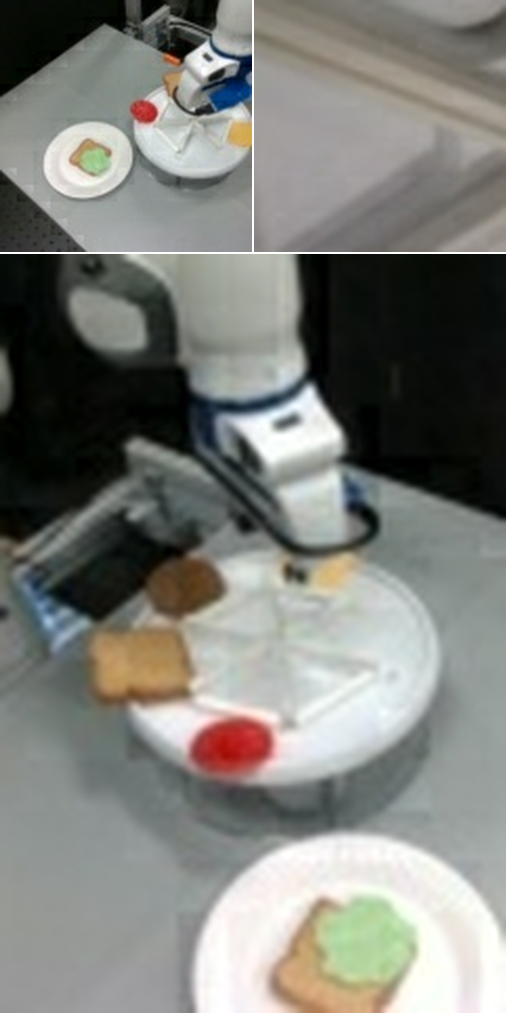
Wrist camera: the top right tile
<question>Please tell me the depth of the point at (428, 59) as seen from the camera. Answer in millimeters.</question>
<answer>124 millimeters.</answer>
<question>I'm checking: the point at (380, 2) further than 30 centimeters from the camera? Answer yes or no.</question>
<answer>no</answer>
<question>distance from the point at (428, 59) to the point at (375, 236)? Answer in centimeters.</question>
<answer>Just about 4.0 centimeters.</answer>
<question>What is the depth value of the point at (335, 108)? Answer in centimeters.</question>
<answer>It's roughly 13.2 centimeters from the lens.</answer>
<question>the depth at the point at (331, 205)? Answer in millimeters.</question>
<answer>The camera is 141 millimeters from the point at (331, 205).</answer>
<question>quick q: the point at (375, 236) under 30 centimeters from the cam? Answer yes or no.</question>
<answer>yes</answer>
